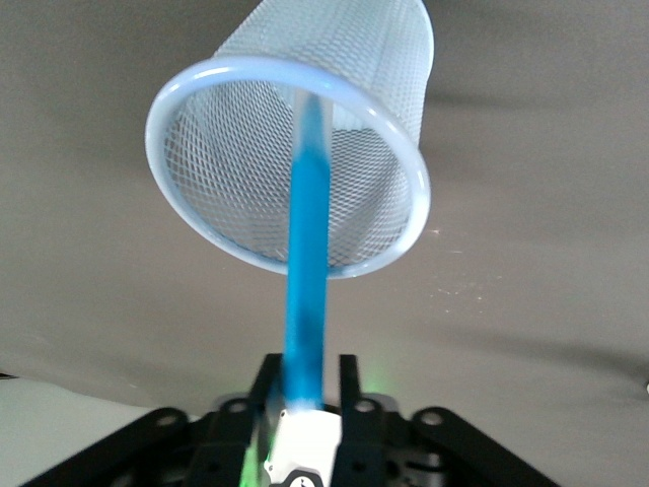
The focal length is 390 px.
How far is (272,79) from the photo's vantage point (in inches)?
3.58

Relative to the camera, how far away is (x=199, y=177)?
5.55 inches

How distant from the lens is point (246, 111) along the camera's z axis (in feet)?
0.56

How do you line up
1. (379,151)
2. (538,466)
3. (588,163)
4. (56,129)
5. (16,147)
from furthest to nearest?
1. (538,466)
2. (16,147)
3. (56,129)
4. (588,163)
5. (379,151)

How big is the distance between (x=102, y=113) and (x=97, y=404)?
89.5 cm

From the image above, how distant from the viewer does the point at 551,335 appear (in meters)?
0.34

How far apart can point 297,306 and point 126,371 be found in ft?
2.19

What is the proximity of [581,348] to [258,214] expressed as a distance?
0.33 meters

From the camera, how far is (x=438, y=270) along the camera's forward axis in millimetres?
297

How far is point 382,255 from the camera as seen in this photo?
0.466ft

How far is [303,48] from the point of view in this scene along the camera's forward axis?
0.09 m

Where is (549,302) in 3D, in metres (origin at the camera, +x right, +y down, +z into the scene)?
(0.171, 0.045, 0.301)

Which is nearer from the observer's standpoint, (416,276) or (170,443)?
(170,443)

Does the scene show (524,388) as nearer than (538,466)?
Yes

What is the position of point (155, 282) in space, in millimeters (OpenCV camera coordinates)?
(-177, 39, 402)

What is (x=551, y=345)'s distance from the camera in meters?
0.35

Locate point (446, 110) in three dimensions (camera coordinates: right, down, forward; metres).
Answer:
(0.060, -0.068, 0.196)

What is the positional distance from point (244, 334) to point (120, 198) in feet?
0.71

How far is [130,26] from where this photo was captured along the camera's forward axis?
0.20 metres

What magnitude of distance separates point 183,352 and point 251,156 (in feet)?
1.48

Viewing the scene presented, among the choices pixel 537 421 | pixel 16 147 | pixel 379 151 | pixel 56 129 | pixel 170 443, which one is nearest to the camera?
pixel 170 443

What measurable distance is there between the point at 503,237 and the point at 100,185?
294mm

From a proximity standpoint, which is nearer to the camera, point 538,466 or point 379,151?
point 379,151
